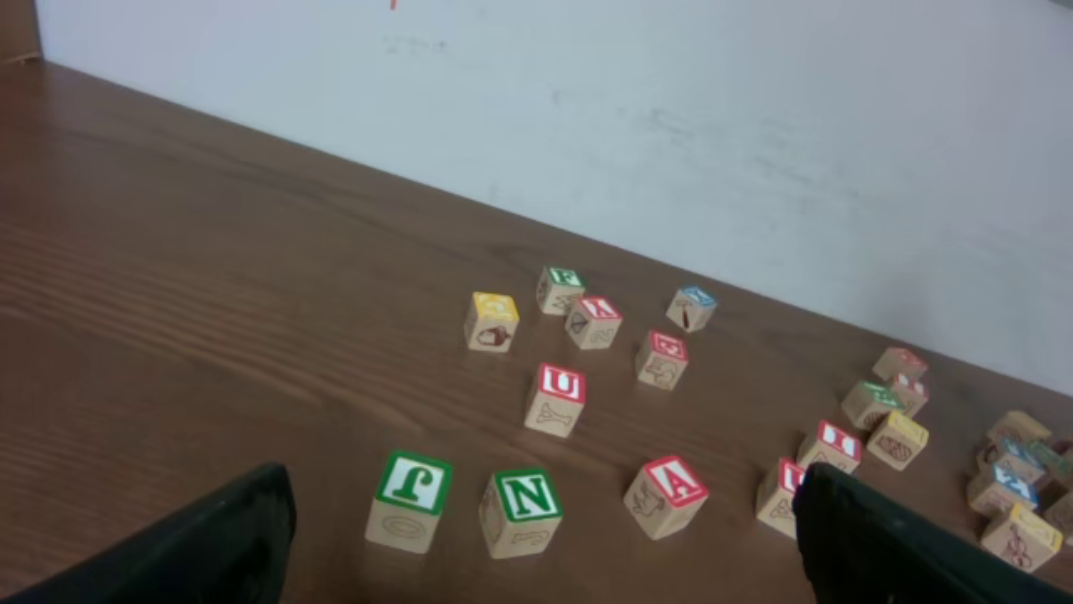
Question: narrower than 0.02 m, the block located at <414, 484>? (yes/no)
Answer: no

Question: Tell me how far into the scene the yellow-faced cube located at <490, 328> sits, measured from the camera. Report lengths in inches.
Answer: 15.2 in

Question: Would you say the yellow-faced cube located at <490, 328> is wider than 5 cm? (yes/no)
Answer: no

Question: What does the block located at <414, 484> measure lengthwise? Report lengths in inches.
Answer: 1.7 in

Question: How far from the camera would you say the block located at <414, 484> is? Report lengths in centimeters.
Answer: 25.1 cm

